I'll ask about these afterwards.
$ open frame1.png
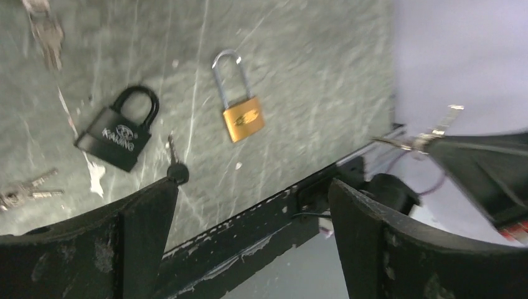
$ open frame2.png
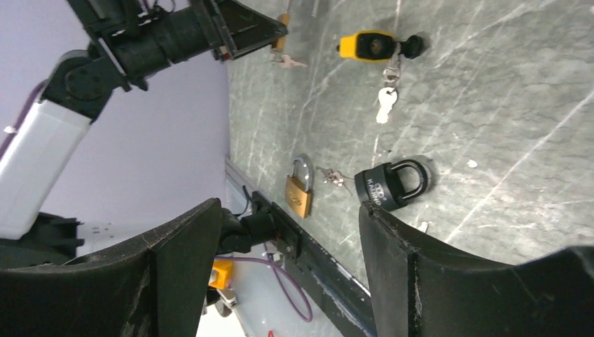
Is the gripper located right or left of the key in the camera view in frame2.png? left
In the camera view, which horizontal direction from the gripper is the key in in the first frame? left
